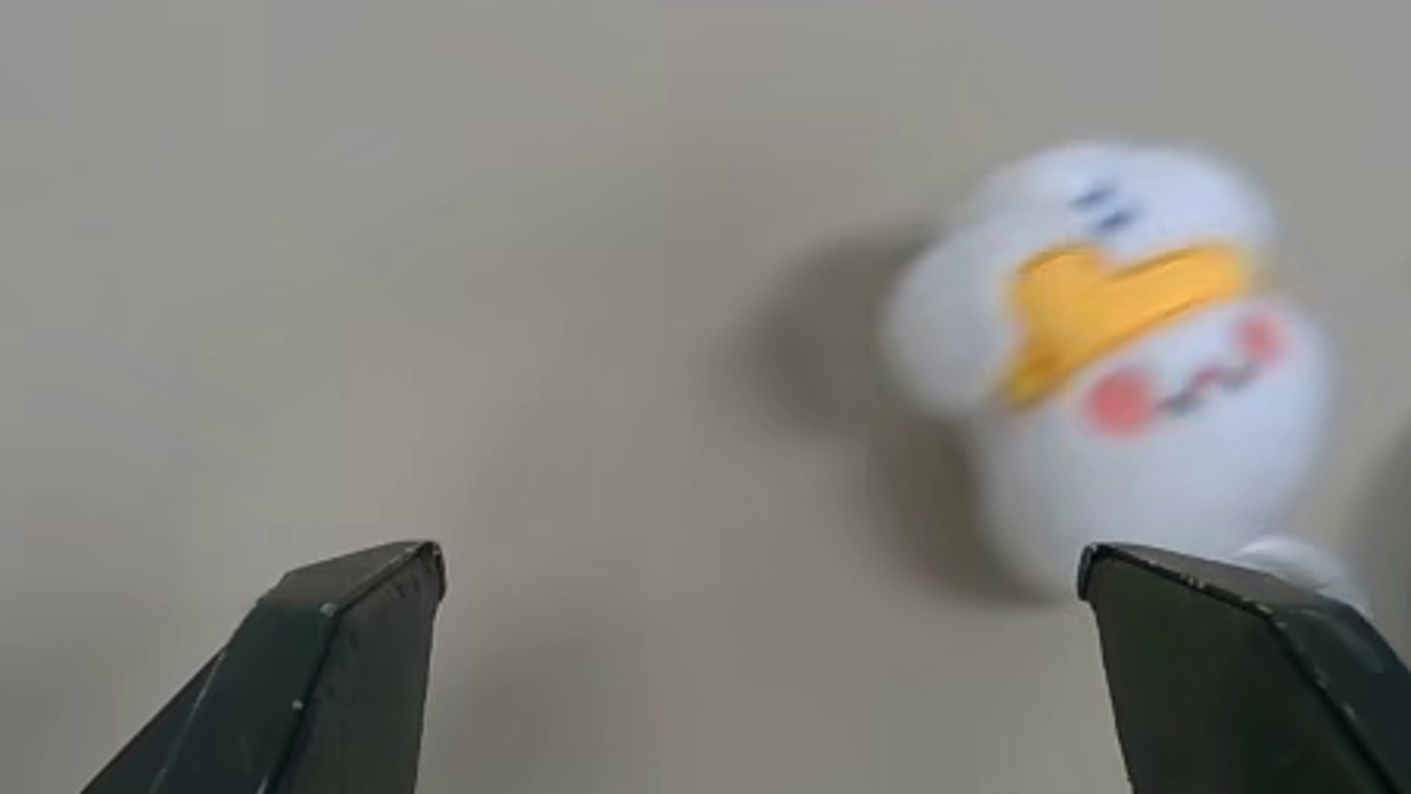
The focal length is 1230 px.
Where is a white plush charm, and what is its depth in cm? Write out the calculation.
Location: (1091, 319)
Endpoints: (968, 438), (1288, 306)
Apparent size = sqrt((1288 - 968)**2 + (438 - 306)**2) = 346 px
Actual size ~ 4.8 cm
Distance from the camera = focal length * actual size / apparent size = 1230 * 4.8 / 346 = 17.1 cm
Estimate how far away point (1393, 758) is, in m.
0.07
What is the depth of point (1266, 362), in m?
0.17
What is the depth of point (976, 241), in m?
0.18
